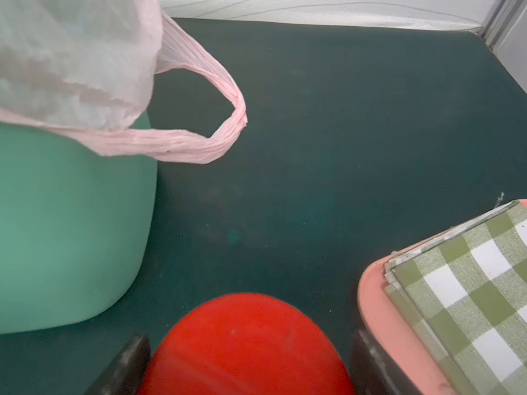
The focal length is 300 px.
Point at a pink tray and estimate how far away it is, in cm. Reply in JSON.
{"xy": [385, 322], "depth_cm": 22.5}
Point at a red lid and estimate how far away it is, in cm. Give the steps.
Pixel: (246, 386)
Opposite edges: (145, 373), (347, 373)
Size in the image = 347 - 145 = 202 px
Actual size ≈ 5.6 cm
Depth = focal length * actual size / size in the image = 300 * 5.6 / 202 = 8.3 cm
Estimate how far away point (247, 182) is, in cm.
30.9
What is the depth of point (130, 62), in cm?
13.9
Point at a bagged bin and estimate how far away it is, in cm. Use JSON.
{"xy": [65, 61], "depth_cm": 10.0}
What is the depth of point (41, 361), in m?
0.210
